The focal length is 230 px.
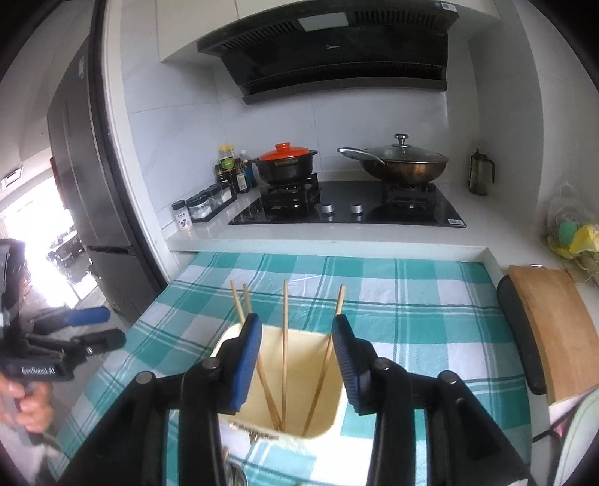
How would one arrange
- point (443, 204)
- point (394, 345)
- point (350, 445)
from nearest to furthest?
1. point (350, 445)
2. point (394, 345)
3. point (443, 204)

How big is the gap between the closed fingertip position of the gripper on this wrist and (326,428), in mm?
127

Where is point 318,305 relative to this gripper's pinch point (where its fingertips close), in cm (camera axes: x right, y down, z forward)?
(4.6, 6.0, 34.0)

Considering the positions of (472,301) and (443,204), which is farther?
(443,204)

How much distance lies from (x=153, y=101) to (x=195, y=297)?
2.477 feet

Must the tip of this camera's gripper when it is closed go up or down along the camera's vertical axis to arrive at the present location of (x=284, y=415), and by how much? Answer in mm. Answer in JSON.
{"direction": "down", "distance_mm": 172}

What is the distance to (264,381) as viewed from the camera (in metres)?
0.275

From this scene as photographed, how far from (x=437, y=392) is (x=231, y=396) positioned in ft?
0.241

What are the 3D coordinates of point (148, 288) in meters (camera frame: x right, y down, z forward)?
(-0.704, 0.141, 0.929)

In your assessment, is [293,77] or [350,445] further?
[293,77]

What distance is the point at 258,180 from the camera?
1.149 metres

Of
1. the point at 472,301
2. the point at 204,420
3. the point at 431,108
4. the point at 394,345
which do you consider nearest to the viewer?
the point at 204,420

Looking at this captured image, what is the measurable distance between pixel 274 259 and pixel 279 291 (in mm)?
125

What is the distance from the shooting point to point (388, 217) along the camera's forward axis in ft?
2.055

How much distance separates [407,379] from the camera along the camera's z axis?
0.067m

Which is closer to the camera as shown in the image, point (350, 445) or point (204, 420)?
point (204, 420)

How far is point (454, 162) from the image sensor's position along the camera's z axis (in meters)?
0.798

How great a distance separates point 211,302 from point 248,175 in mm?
766

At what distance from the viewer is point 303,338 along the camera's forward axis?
0.268 meters

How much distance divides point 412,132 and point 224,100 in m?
0.936

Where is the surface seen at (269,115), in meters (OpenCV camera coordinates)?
(-0.126, -0.693, 0.952)

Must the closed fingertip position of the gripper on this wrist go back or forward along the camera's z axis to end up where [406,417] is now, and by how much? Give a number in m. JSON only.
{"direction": "back", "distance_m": 0.078}

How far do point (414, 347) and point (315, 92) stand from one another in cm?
103.4

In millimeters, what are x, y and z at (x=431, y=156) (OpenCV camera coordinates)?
(421, -315, 570)

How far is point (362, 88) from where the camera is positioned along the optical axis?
76.3cm

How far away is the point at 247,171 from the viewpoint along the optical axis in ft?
3.513

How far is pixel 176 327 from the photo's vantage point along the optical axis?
0.468 metres
